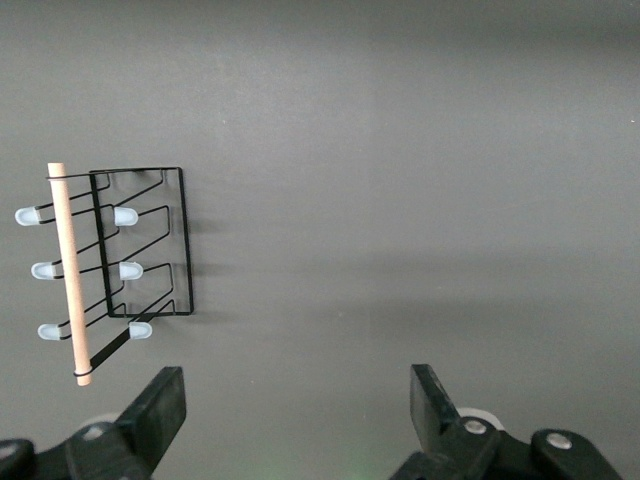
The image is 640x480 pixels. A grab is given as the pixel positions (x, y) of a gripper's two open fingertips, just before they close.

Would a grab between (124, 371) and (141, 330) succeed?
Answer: No

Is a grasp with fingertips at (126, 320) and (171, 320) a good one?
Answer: Yes

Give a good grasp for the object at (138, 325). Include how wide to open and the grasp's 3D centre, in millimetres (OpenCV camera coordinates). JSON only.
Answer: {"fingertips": [[138, 344], [156, 302]], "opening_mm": 75, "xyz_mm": [-260, 118, 570]}

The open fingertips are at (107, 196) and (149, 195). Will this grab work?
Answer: No

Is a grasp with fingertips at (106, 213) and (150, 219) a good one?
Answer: Yes

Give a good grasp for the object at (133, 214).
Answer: [[119, 227], [133, 198]]

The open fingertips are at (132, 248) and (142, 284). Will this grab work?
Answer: Yes

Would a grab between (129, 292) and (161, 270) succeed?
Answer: No

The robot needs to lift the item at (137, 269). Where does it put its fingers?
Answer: [[131, 252], [140, 281]]

